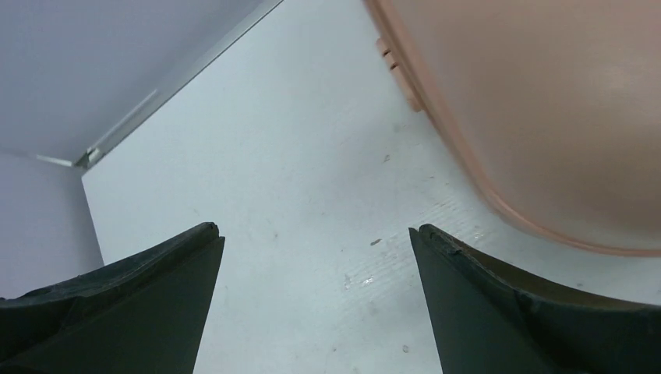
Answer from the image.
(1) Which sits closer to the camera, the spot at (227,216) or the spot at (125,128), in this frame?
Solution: the spot at (227,216)
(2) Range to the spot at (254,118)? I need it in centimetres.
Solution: 46.0cm
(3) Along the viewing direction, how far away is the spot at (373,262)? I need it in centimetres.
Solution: 36.5cm
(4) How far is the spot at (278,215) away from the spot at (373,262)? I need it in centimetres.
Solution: 13.3cm
